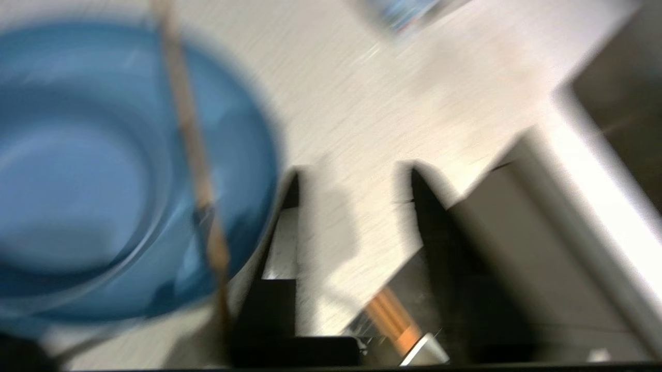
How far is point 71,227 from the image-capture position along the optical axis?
215 millimetres

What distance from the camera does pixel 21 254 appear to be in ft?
0.669

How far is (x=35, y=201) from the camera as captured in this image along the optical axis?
0.213 m
